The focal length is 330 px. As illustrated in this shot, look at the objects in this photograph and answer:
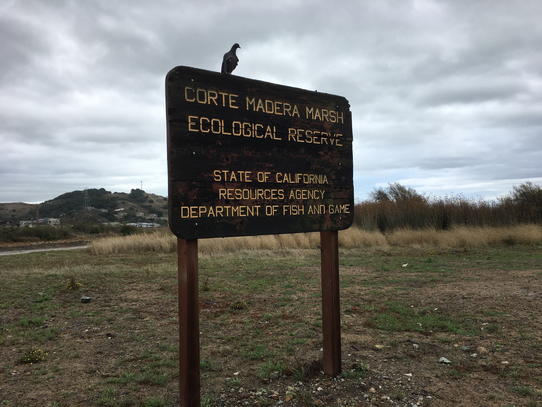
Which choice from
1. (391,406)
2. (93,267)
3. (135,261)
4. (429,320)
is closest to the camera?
(391,406)

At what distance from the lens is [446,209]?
19797mm

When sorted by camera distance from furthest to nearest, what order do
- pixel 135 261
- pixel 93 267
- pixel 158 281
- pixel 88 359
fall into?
pixel 135 261 > pixel 93 267 > pixel 158 281 > pixel 88 359

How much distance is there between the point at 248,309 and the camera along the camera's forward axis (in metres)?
5.90

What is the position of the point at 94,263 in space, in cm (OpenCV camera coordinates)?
(-660, 224, 1248)

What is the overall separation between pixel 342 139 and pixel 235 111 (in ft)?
4.26

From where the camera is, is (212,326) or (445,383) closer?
(445,383)

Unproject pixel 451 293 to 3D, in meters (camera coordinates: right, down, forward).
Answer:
(3.56, 1.78, 6.58)

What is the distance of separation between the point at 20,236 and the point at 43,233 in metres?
2.19

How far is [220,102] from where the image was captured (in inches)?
107

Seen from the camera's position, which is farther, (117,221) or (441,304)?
(117,221)

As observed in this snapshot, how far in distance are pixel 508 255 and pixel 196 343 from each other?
13.2 metres

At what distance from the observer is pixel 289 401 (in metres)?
2.90

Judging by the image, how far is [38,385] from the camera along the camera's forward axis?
10.7 ft

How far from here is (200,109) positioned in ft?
8.50

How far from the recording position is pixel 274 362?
3676mm

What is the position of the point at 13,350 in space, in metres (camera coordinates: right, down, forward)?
(-3.20, 1.82, 4.14)

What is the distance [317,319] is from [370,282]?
11.0 feet

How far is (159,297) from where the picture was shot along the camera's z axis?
6953mm

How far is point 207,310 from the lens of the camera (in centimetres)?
591

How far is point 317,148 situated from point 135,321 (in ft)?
13.7

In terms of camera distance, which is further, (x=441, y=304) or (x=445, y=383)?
(x=441, y=304)

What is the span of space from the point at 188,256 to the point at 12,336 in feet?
12.9
